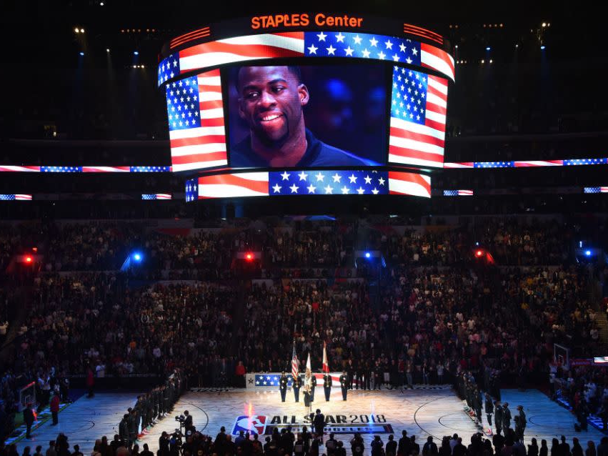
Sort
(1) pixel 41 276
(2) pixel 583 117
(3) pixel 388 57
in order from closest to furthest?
(3) pixel 388 57 < (1) pixel 41 276 < (2) pixel 583 117

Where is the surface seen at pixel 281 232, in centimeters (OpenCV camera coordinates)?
(-147, 30, 4265)

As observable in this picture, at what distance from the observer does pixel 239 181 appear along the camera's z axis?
21.4 meters

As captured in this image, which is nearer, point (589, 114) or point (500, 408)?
point (500, 408)

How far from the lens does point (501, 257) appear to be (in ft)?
132

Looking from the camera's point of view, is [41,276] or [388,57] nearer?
[388,57]

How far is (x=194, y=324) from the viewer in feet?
113

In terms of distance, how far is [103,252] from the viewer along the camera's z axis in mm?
41190

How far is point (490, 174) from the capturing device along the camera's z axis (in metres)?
46.3

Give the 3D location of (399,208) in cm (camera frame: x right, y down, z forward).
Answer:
(321, -66, 2225)

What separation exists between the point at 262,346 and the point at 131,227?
16.5m

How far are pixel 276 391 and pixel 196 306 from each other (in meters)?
7.78

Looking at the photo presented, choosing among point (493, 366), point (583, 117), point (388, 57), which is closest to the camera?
point (388, 57)

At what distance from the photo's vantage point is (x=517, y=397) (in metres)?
28.7

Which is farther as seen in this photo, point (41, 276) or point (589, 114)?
point (589, 114)

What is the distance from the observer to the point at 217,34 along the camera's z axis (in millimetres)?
20394

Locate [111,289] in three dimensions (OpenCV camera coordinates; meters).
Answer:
(-11.05, 3.50, 37.95)

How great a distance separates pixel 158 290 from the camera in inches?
1501

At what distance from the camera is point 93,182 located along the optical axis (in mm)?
47428

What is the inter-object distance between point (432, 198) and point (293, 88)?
25.8 m

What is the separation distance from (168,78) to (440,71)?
888cm

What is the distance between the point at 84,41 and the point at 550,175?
33068mm

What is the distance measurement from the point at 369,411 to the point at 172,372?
375 inches
